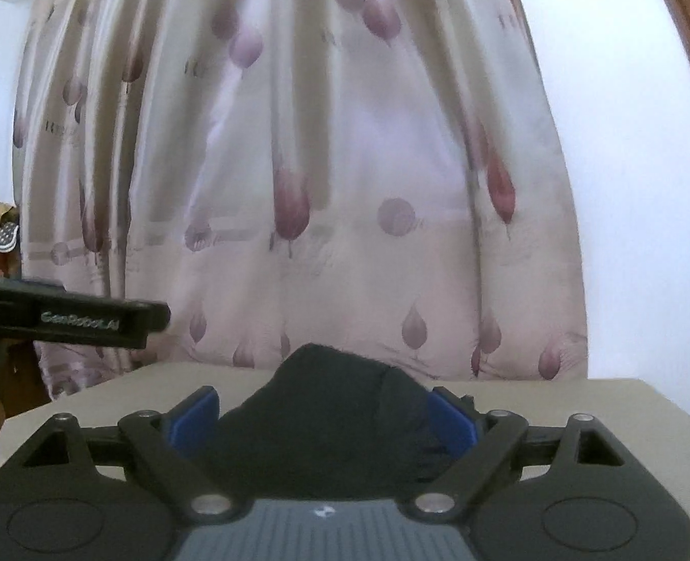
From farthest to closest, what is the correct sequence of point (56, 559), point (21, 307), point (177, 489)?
point (21, 307)
point (177, 489)
point (56, 559)

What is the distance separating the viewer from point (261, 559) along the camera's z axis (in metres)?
0.040

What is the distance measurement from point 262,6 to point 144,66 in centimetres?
35.3

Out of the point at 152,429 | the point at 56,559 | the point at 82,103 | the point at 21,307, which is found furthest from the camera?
the point at 82,103

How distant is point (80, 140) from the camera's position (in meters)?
0.861

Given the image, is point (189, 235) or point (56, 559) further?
point (189, 235)

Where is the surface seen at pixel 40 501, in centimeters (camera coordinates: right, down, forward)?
(-5.1, 3.6, 3.9)

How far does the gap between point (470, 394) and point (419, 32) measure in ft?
2.456

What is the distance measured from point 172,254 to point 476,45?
0.831 metres

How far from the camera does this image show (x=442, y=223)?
71.2 centimetres

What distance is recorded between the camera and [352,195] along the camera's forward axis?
73.1cm

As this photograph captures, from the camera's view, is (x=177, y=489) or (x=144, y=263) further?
(x=144, y=263)

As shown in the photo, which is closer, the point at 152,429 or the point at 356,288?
the point at 152,429

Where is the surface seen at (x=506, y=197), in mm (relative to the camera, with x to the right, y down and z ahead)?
(299, -155, 642)

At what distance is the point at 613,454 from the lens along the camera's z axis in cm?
6.5

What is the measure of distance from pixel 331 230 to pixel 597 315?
574 mm

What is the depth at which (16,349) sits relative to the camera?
81.6 cm

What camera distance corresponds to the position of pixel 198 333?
875 mm

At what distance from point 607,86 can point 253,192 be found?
848 mm

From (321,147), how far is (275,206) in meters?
0.149

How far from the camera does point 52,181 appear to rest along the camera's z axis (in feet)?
3.031

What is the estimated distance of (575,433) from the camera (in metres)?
0.073

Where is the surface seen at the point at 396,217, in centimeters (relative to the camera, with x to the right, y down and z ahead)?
(10.1, -12.4, 73.1)
